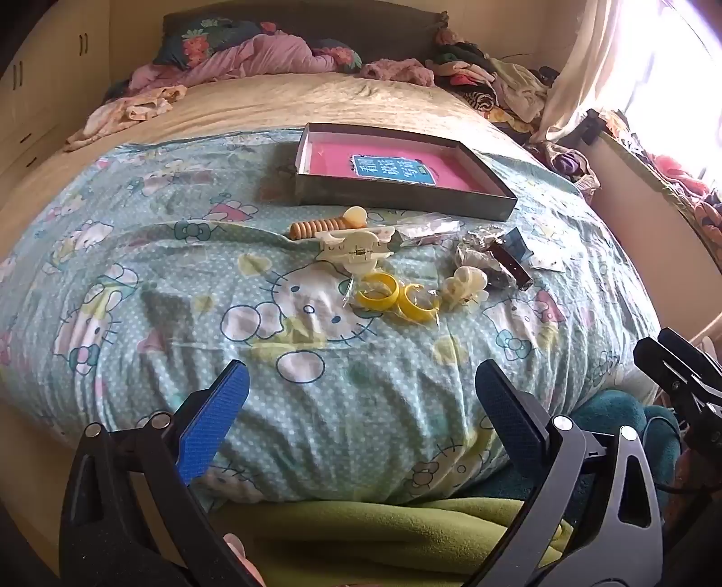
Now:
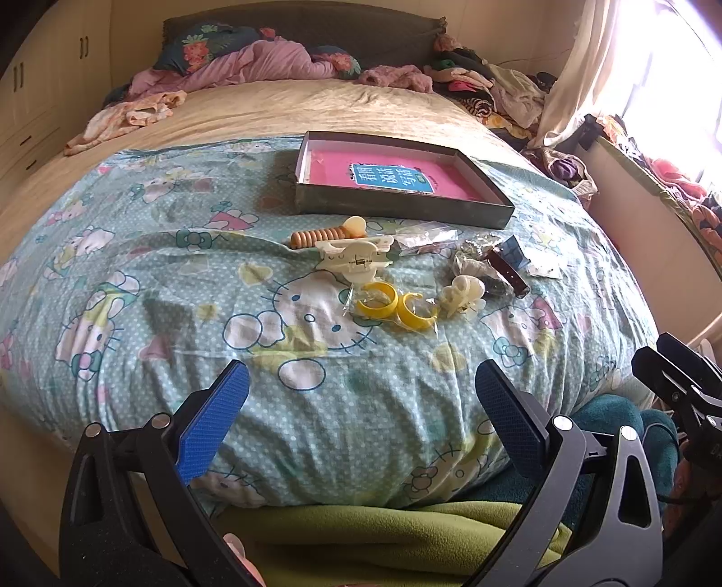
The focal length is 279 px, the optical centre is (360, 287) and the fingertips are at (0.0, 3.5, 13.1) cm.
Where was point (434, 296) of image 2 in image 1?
[436, 288]
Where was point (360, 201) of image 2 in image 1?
[361, 192]
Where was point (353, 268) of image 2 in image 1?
[354, 258]
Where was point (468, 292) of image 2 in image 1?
[470, 283]
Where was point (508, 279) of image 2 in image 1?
[511, 271]
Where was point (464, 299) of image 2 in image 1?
[466, 290]
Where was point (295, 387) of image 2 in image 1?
[293, 379]
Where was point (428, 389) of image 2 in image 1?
[429, 382]
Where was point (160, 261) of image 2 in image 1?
[159, 253]
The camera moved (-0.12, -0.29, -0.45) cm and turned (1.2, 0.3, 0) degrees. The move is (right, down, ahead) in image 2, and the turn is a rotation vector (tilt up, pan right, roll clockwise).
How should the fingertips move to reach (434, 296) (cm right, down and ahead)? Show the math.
Match in image 1: (436, 288)
Lens distortion: small
With the camera's turn undone = (436, 288) rotated by (-1.2, -0.3, 0) degrees = (434, 294)
Shift in y = 294 − 296 = -2 px, too small to triangulate
Depth ≈ 26.7 cm
Right of the camera ≈ 7.3 cm
Down from the camera ≈ 0.9 cm
From the fingertips = (right, down, depth) − fingertips = (7.3, 0.9, 26.7) − (0.0, 3.5, 13.1) = (7.3, -2.6, 13.6) cm
Would the fingertips close on that exact spot? no
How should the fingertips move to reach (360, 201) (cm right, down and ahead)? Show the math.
Match in image 1: (361, 192)
Lens distortion: small
With the camera's turn undone = (361, 192) rotated by (-1.2, -0.3, 0) degrees = (360, 198)
Shift in y = 198 − 201 = -3 px, too small to triangulate
Depth ≈ 31.4 cm
Right of the camera ≈ 0.1 cm
Down from the camera ≈ -10.1 cm
From the fingertips = (right, down, depth) − fingertips = (0.1, -10.1, 31.4) − (0.0, 3.5, 13.1) = (0.1, -13.6, 18.3) cm
Would the fingertips close on that exact spot? no
